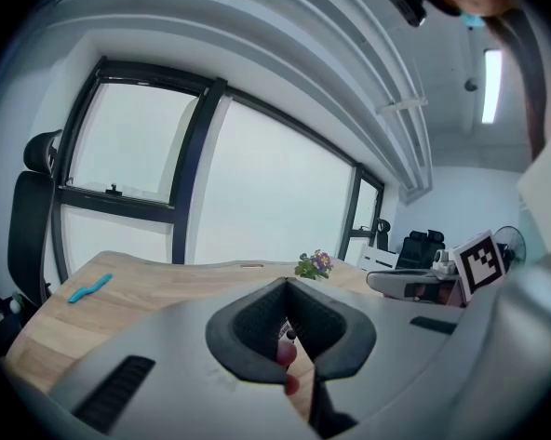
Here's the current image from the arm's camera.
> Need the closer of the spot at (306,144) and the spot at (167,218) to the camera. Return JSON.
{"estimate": "spot at (167,218)"}
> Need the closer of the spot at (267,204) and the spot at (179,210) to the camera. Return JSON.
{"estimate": "spot at (179,210)"}
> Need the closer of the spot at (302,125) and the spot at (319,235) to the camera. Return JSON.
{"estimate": "spot at (302,125)"}
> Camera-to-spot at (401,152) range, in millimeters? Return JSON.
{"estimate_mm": 1212}
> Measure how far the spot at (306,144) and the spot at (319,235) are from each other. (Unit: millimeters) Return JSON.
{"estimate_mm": 925}
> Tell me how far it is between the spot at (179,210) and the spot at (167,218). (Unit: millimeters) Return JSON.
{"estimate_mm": 84}
